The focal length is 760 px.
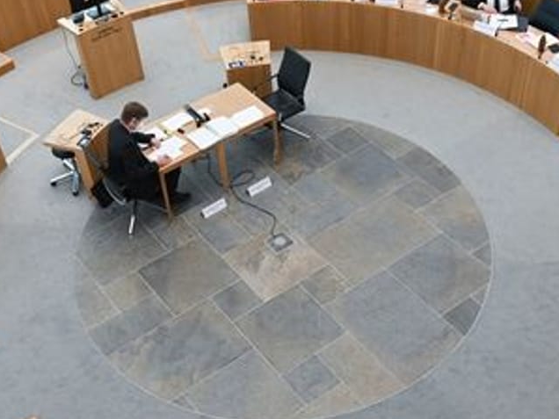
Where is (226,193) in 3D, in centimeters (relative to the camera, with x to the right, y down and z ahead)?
(-68, -21, 978)

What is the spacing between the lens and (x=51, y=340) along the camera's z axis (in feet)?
26.9

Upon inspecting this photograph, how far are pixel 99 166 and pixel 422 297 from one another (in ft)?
13.6

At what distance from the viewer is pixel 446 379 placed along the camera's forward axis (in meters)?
7.64

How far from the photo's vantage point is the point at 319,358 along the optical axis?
25.9 ft

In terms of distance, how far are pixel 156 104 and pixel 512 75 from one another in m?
5.11

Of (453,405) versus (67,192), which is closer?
(453,405)

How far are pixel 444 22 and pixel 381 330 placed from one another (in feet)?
16.4

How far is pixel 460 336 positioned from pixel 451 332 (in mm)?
107

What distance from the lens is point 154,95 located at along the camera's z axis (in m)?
11.4

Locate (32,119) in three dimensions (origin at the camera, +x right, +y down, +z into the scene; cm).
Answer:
(-362, -133, 1110)

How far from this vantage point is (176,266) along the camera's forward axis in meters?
8.91

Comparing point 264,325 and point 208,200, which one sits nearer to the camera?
point 264,325

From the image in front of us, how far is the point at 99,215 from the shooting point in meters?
9.58

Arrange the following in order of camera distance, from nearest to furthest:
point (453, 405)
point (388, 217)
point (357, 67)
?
1. point (453, 405)
2. point (388, 217)
3. point (357, 67)

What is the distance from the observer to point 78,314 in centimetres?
844

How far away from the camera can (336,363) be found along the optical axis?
7852 millimetres

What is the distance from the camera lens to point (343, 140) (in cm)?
1044

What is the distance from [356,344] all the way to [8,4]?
814 cm

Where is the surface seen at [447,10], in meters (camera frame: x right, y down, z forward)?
(2.43, -2.88, 10.92)

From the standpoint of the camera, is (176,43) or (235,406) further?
(176,43)

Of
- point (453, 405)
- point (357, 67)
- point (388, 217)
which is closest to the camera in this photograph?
point (453, 405)

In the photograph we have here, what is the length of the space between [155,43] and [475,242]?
6362 millimetres
